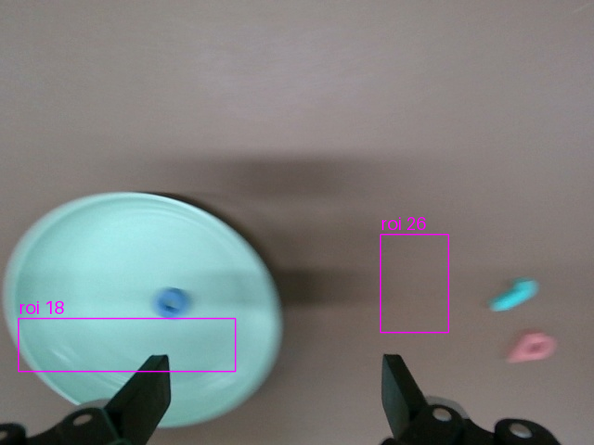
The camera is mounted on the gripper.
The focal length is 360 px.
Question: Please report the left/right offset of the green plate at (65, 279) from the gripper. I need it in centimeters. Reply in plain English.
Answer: Should be 17.3cm left.

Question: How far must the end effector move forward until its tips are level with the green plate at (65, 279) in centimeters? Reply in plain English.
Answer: Roughly 11.5cm.

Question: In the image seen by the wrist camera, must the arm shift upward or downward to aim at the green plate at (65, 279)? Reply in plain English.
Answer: Move the hand up.

